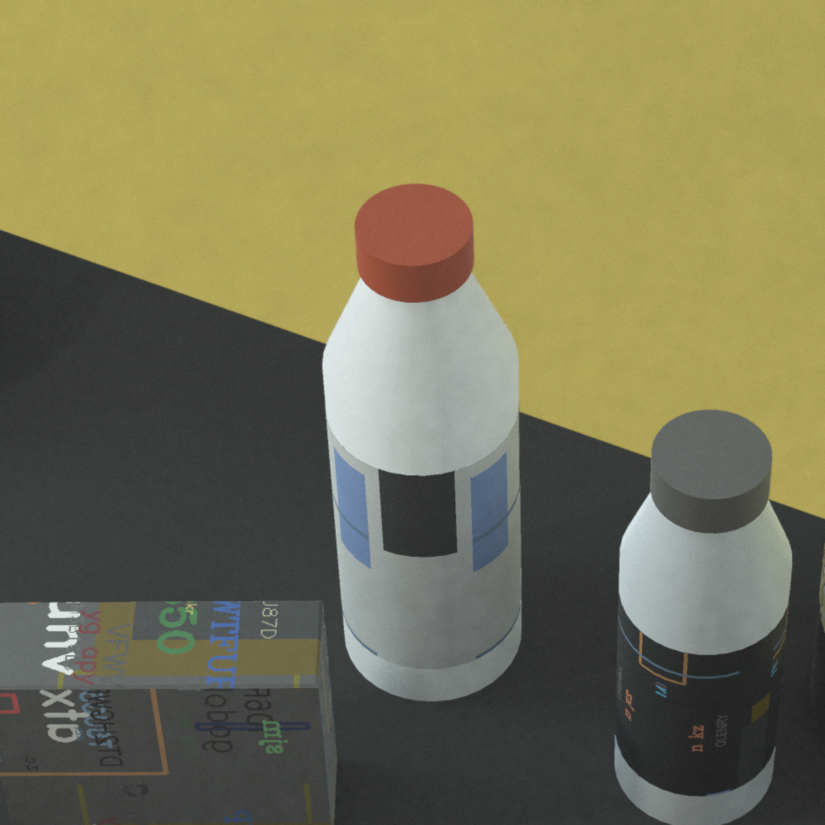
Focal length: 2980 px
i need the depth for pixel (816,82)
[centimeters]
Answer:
216 cm or so.
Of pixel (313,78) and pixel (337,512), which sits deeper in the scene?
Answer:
The more distant is pixel (313,78).
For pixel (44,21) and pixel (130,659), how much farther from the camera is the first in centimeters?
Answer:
146 cm, approximately.
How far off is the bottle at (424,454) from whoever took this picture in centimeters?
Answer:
Looks like 78 cm.
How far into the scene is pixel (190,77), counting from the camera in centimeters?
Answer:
Looks like 218 cm.
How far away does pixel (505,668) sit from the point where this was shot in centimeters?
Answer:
Roughly 86 cm from the viewpoint.
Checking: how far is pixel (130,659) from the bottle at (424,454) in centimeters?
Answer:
The distance is about 9 cm.
